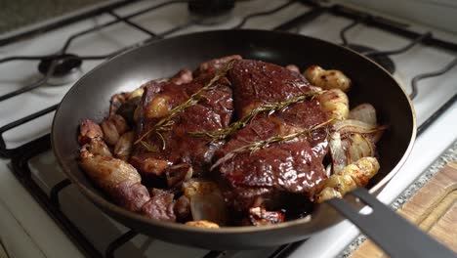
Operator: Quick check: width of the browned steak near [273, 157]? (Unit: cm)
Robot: Approximately 9.7cm
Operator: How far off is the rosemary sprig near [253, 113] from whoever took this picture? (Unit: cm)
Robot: Approximately 50.2cm
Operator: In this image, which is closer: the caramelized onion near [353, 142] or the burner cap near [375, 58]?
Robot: The caramelized onion
